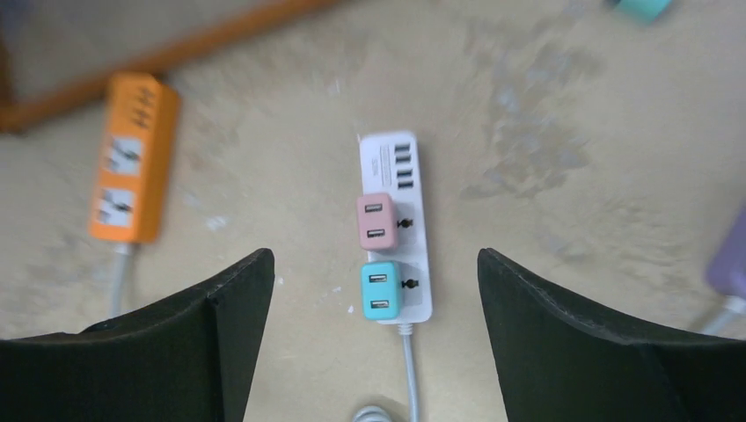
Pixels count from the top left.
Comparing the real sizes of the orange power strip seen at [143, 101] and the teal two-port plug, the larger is the orange power strip.
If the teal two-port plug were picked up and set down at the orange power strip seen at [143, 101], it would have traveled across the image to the left.
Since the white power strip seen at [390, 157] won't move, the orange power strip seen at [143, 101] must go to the right in the image to meet it.
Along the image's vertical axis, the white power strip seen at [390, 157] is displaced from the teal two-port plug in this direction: up.
